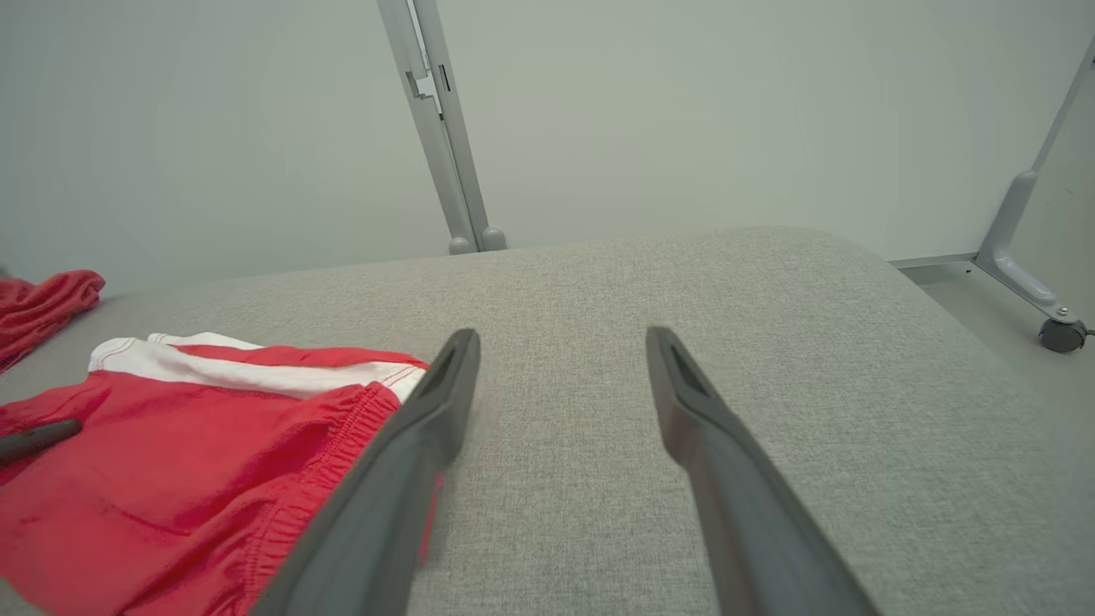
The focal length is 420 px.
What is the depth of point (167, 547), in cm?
18.4
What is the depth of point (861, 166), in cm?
65.4
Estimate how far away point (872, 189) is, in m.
0.68
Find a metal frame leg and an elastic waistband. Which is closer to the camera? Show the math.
Metal frame leg: at (437, 120), depth ≈ 61.6 cm
Elastic waistband: at (334, 437), depth ≈ 20.9 cm
Comparison: 20.9 < 61.6
Closer: elastic waistband
